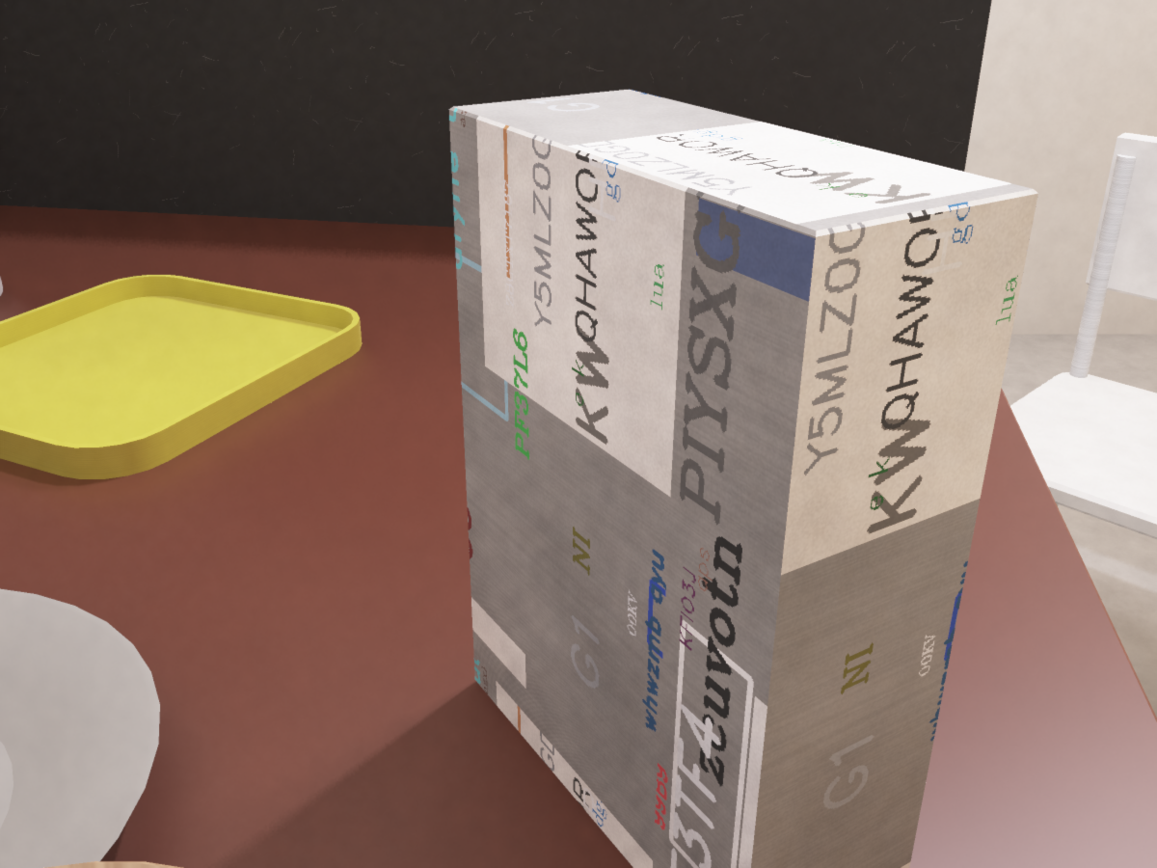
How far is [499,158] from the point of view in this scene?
284 millimetres

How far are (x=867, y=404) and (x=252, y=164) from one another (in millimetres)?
804

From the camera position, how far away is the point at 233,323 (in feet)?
2.300

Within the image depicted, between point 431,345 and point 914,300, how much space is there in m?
0.489

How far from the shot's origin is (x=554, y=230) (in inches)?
10.58

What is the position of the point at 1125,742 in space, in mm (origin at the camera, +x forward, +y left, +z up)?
(364, -181, -102)

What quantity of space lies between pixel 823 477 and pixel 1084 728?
0.698 feet

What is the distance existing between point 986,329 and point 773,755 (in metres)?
0.104

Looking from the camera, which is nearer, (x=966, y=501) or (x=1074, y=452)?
(x=966, y=501)

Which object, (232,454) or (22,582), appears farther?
(232,454)

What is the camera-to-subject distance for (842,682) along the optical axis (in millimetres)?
251

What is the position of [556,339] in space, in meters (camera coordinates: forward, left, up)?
(0.281, 0.006, 0.024)

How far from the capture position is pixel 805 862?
0.273 m

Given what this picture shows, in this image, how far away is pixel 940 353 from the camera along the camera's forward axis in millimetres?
224

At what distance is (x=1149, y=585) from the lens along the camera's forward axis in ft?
6.844

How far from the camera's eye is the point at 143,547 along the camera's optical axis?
468 millimetres

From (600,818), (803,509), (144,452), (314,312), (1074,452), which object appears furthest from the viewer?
(1074,452)

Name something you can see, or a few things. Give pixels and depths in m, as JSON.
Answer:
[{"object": "tray", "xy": [153, 369], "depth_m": 0.633}]
